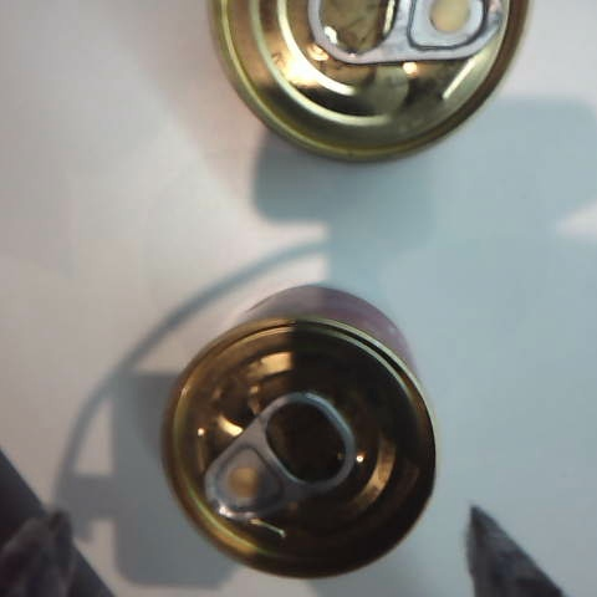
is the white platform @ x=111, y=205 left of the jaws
yes

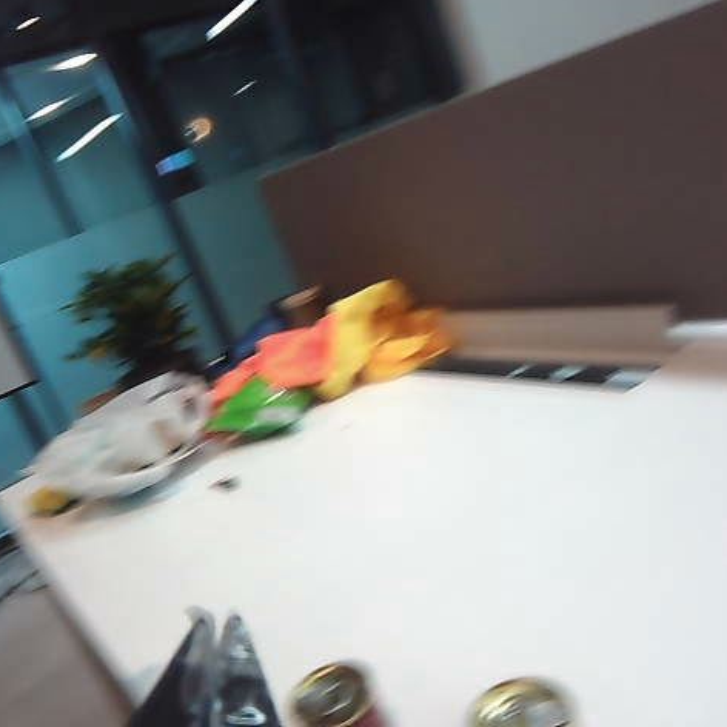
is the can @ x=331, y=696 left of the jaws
no

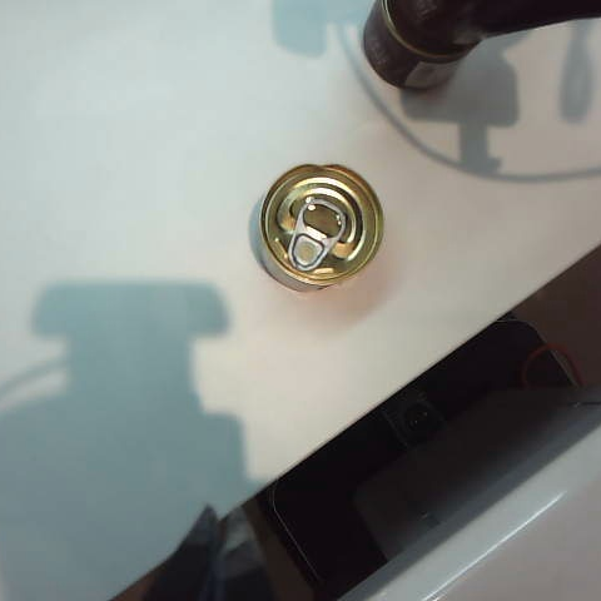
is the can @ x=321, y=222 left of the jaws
no

